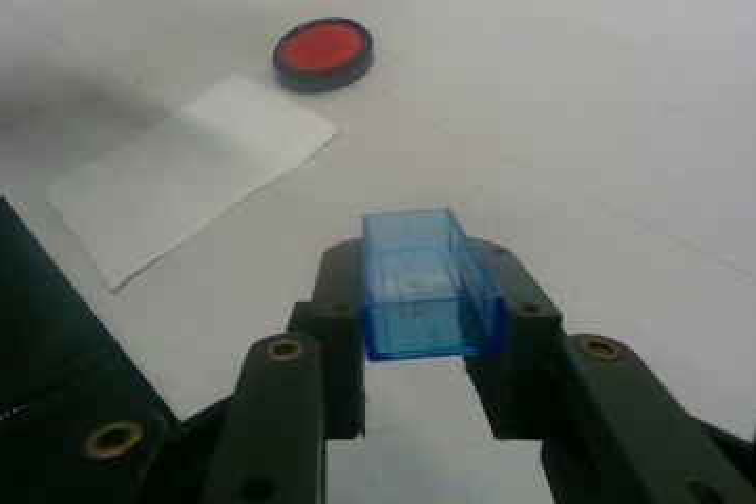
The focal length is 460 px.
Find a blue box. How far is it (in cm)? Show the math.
Pixel: (452, 280)
Edge pixels: (362, 287), (494, 279)
Size in pixels = sqrt((494 - 362)^2 + (287 - 279)^2) = 132 px
Real size ≈ 2.4 cm
Depth = focal length * real size / size in pixels = 460 * 2.4 / 132 = 8.4 cm
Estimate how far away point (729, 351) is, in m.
0.17
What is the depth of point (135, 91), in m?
0.33
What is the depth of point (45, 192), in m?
0.28
